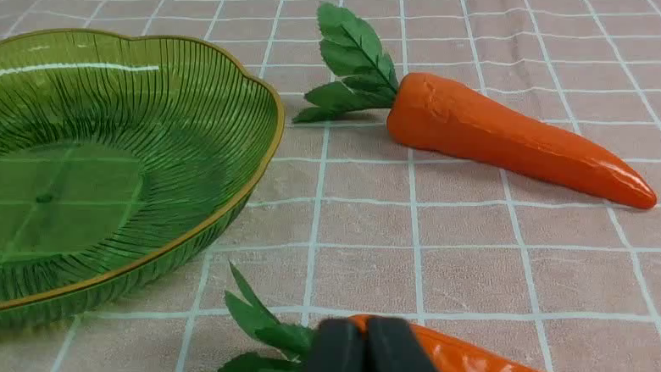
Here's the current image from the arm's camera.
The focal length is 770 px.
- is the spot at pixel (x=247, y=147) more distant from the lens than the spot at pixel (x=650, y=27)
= No
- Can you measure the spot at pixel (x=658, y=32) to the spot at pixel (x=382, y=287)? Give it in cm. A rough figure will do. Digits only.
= 33
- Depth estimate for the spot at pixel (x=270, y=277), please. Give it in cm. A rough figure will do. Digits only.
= 34
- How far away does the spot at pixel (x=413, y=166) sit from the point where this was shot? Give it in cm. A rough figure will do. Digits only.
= 41
